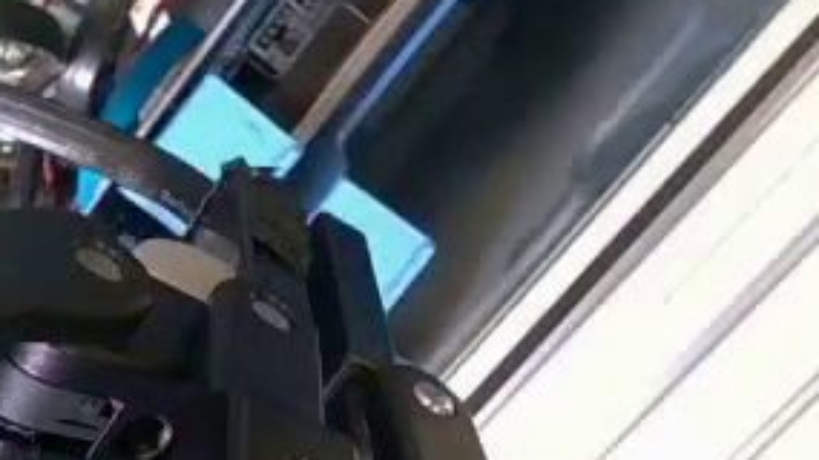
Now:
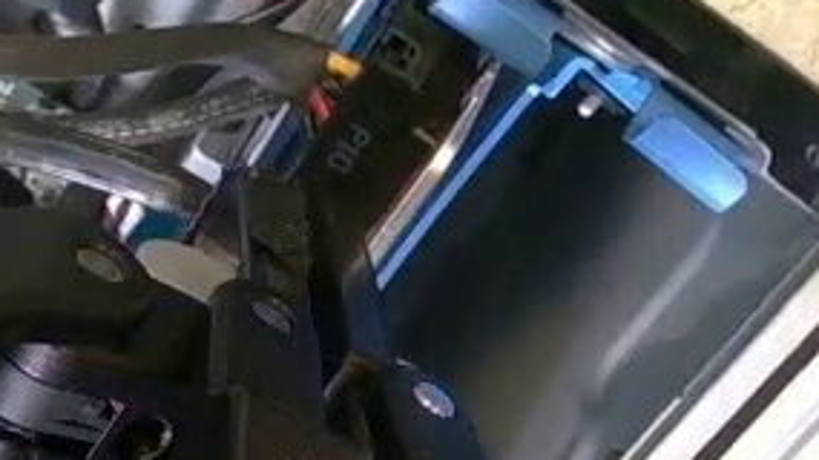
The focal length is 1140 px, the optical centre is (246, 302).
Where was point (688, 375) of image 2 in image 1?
[675, 107]
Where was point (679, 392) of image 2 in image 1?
[668, 121]
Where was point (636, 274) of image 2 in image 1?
[619, 72]
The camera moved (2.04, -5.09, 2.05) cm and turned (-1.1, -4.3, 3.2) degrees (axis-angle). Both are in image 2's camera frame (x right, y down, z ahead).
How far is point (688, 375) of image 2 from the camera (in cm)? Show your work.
In image 1: (675, 107)
Lens distortion: small
With the camera's turn undone = (675, 107) rotated by (1.1, 4.3, -3.2) degrees = (765, 51)
Parallax in y = 51 - 375 = -324 px
Pixels from centre = 51 - 302 = -251 px
Depth = (focal length · move down - pixels from centre · move ahead) / parallax = (1140 · (-5.09) - (-251) · 2.05) / (-324) = (-5802.6 - (-514.55)) / (-324) = -5288.05 / (-324) = 16.3 cm
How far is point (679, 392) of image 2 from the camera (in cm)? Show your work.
In image 1: (668, 121)
Lens distortion: small
With the camera's turn undone = (668, 121) rotated by (1.1, 4.3, -3.2) degrees = (758, 66)
Parallax in y = 66 - 392 = -326 px
Pixels from centre = 66 - 302 = -236 px
Depth = (focal length · move down - pixels from centre · move ahead) / parallax = (1140 · (-5.09) - (-236) · 2.05) / (-326) = (-5802.6 - (-483.8)) / (-326) = -5318.8 / (-326) = 16.3 cm
